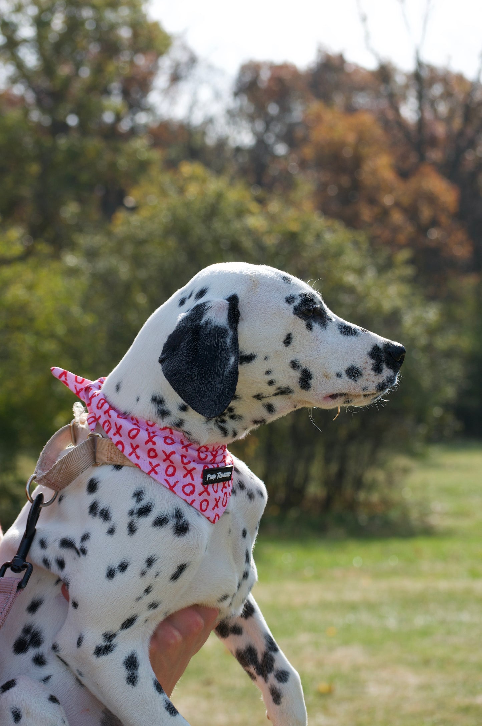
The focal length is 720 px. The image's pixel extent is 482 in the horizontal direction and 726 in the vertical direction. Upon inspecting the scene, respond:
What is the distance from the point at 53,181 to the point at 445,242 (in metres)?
15.6

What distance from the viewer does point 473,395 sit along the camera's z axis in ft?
85.3

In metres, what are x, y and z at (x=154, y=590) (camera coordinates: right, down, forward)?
(-0.26, 0.68, 2.18)

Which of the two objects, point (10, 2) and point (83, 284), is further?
point (10, 2)

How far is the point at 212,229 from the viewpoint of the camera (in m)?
12.0

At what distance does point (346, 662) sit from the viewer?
6395 millimetres

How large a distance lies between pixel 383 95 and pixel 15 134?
18.0 meters

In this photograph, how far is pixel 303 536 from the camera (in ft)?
39.7

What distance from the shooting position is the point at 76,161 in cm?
2752

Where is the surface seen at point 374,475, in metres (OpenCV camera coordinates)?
(2.60, 2.19, 14.05)

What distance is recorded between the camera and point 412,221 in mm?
28219

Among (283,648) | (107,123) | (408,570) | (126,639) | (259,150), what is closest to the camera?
(126,639)

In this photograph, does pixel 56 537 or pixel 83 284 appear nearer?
pixel 56 537

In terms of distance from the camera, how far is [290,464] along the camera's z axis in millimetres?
13289

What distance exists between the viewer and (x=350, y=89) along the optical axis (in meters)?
38.8

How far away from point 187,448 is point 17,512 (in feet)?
31.4

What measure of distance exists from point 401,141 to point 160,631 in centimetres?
3391

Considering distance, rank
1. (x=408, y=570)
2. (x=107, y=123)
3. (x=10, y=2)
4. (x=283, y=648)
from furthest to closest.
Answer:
(x=107, y=123), (x=10, y=2), (x=408, y=570), (x=283, y=648)

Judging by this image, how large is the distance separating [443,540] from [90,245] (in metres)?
8.00

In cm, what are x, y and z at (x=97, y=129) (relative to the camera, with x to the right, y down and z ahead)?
(-602, -980, 3044)

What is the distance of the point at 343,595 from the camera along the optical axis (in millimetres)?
8547

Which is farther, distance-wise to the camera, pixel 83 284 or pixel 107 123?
pixel 107 123

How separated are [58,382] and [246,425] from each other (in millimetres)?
9324
